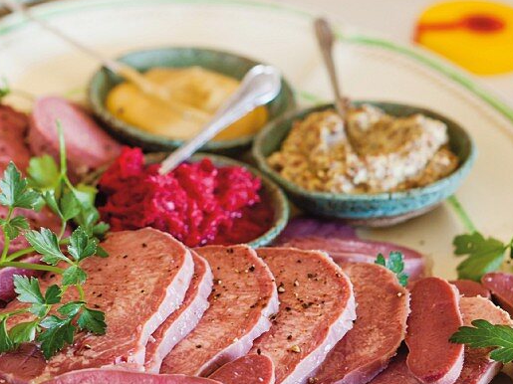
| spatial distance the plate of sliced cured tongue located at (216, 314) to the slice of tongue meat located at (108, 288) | 4.8 centimetres |
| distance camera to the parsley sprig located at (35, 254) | 91.1 centimetres |
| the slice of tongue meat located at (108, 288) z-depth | 87.3 centimetres |
